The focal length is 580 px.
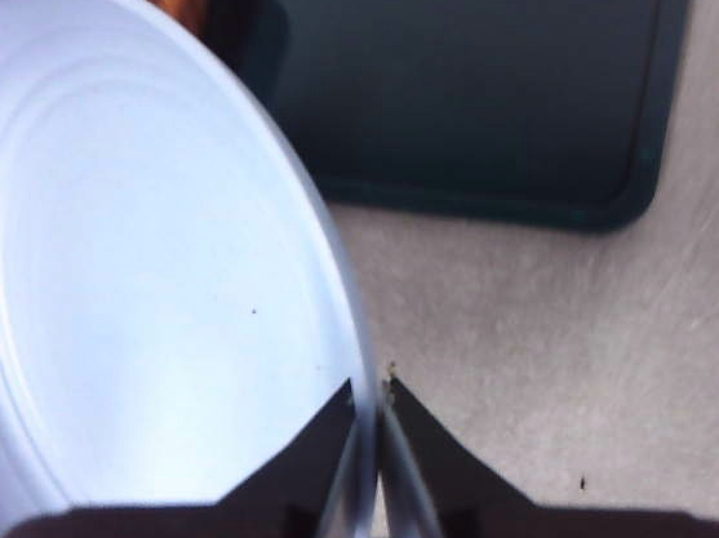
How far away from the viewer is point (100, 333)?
186 mm

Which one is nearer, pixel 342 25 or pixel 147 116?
pixel 147 116

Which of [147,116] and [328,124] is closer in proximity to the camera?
[147,116]

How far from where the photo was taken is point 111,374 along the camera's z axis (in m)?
0.188

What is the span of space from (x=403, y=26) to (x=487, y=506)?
293 mm

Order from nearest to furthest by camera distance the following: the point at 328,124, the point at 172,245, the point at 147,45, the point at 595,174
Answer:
the point at 147,45 < the point at 172,245 < the point at 595,174 < the point at 328,124

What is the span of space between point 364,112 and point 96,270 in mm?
187

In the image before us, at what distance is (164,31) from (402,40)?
21.6cm

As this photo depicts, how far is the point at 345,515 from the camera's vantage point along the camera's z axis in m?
0.100

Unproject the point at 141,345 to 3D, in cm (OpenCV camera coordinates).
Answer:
(-6.6, 2.3, 17.8)

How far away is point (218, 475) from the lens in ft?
0.567

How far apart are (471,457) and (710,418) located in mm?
213

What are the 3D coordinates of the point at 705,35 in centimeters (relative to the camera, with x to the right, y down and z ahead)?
(16.2, -10.9, 27.2)

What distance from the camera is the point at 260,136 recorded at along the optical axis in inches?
4.51

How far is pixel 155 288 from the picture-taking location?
168 mm

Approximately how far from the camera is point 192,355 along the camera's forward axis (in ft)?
0.548

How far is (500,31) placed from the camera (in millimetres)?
303

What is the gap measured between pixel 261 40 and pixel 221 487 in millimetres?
268

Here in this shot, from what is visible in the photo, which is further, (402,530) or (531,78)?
(531,78)

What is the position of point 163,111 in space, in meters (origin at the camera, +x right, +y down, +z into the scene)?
(-0.048, -0.038, 0.144)

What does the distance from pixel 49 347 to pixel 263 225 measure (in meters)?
0.108

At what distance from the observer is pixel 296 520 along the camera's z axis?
6.5cm

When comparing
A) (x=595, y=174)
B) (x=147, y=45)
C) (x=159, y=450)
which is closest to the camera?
(x=147, y=45)
